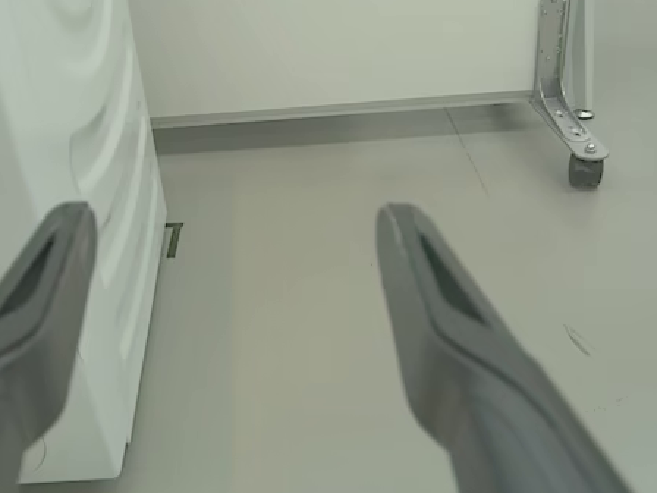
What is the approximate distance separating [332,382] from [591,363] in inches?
10.11

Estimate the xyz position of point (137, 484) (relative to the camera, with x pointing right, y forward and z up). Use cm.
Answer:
(-17.4, 63.7, -21.2)

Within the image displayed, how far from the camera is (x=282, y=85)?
1.041 metres

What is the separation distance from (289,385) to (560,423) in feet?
2.208

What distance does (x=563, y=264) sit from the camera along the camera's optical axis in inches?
35.63

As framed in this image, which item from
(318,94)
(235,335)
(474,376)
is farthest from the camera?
(318,94)

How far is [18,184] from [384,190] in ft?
2.192

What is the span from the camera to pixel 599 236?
94.9 cm

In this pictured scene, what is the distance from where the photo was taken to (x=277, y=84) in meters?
1.040

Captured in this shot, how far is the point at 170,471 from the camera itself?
64.9 centimetres

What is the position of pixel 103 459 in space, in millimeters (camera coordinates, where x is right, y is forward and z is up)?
(-192, 595, -179)

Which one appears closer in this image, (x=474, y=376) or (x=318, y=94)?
(x=474, y=376)

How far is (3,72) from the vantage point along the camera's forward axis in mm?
401

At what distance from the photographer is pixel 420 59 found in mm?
1054

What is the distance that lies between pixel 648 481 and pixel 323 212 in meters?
0.502

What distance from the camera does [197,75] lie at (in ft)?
3.317

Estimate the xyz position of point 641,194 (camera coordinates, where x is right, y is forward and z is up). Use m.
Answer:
(0.402, 1.027, 0.073)

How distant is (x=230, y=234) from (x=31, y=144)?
20.41 inches

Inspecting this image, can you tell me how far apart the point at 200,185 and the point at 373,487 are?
1.846 feet

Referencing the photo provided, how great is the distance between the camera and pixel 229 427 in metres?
0.695

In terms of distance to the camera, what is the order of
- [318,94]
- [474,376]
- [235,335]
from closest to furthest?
[474,376] → [235,335] → [318,94]

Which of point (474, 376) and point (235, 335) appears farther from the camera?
point (235, 335)
